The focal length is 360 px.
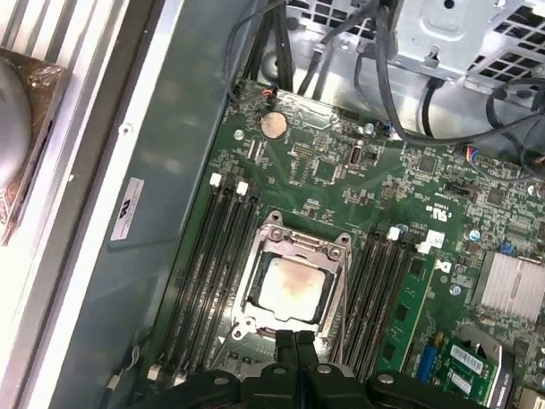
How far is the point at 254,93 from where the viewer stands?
278 mm

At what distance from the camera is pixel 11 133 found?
278mm

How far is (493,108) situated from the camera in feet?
0.864

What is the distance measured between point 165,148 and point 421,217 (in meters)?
0.196

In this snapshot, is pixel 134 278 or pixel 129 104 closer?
pixel 129 104

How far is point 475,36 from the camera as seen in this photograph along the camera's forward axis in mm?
196

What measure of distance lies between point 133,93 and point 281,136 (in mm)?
157

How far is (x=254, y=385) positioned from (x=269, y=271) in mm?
153

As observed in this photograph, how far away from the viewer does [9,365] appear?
0.122 meters

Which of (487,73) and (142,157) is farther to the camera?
(487,73)

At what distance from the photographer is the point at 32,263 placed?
0.974 feet

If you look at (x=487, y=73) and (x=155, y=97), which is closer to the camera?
(x=155, y=97)

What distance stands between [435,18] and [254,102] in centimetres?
13.5

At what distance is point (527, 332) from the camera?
0.268m

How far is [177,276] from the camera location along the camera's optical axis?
0.891ft

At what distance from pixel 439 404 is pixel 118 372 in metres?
0.213

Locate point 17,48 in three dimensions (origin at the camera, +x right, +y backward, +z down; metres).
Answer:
(-0.217, -0.301, -0.132)

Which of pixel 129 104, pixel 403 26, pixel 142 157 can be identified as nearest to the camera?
pixel 129 104

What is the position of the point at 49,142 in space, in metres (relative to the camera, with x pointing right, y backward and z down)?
(-0.190, -0.302, -0.053)

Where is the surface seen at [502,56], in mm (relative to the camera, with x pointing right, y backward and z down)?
(166, -254, -106)

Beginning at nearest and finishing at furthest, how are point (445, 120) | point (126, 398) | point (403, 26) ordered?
point (403, 26), point (126, 398), point (445, 120)

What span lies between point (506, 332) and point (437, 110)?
18.2 cm

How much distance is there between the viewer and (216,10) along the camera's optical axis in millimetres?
195
